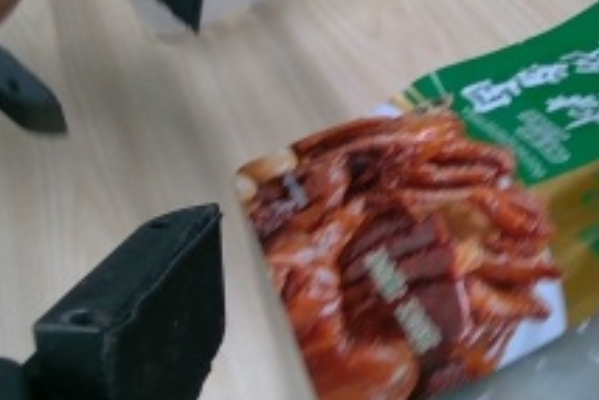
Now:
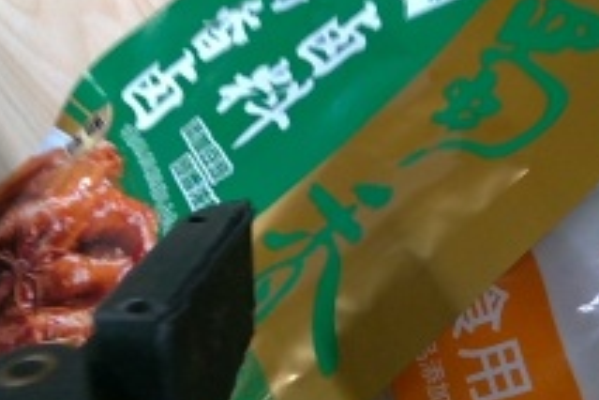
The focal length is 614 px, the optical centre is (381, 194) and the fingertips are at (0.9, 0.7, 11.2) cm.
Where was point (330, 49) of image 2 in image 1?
out of view
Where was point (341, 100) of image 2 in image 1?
out of view
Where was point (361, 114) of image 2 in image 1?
out of view
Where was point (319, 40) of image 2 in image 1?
out of view
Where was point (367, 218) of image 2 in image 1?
out of view
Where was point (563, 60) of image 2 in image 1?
out of view
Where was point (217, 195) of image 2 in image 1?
[562, 148]
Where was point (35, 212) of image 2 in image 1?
[389, 140]
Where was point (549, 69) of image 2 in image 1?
out of view
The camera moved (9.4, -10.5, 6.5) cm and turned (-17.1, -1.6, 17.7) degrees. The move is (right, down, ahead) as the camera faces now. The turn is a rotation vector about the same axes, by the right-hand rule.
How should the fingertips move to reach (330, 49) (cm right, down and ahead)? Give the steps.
Same point in image 1: out of view, so can't triangulate
Depth ≈ 16.0 cm
Right of the camera = (x - centre x) · depth / focal length = (330 - 381) · 16.0 / 614 = -1.3 cm
Down from the camera = (y - centre y) · depth / focal length = (49 - 194) · 16.0 / 614 = -3.8 cm
Offset = (right, down, depth) - fingertips = (-1.3, -3.8, 16.0) - (0.9, 0.7, 11.2) = (-2.2, -4.5, 4.8) cm
Would closing now pinch that exact spot? no
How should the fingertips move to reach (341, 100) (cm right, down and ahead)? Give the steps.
Same point in image 1: out of view, so can't triangulate
Depth ≈ 14.9 cm
Right of the camera = (x - centre x) · depth / focal length = (341 - 381) · 14.9 / 614 = -1.0 cm
Down from the camera = (y - centre y) · depth / focal length = (100 - 194) · 14.9 / 614 = -2.3 cm
Offset = (right, down, depth) - fingertips = (-1.0, -2.3, 14.9) - (0.9, 0.7, 11.2) = (-1.9, -3.0, 3.7) cm
Would closing now pinch that exact spot? no
